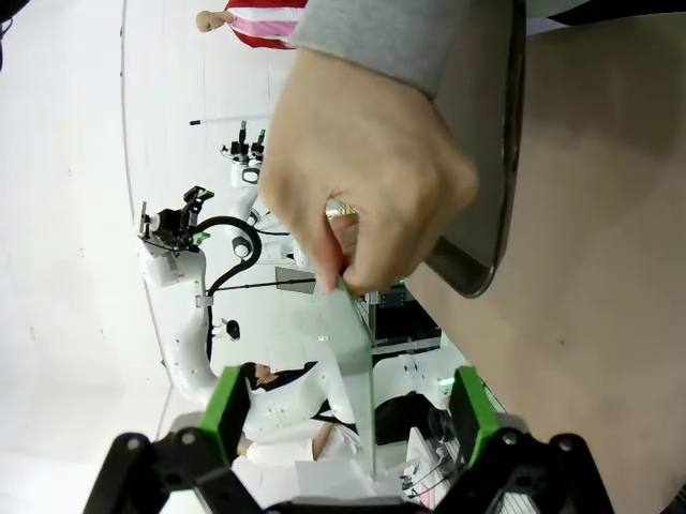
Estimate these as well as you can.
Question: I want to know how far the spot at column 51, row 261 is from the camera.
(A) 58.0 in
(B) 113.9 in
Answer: (B) 113.9 in

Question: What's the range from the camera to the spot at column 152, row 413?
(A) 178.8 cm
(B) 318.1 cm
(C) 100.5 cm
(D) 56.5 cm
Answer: (B) 318.1 cm

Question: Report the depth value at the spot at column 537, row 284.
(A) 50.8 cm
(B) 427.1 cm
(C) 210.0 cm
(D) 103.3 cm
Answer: (A) 50.8 cm

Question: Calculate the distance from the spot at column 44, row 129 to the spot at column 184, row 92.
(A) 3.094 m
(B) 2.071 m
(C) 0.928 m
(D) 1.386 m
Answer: (D) 1.386 m

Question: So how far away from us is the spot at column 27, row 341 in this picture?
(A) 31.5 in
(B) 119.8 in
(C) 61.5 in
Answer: (B) 119.8 in

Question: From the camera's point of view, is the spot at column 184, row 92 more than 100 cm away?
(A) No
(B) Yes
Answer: (B) Yes

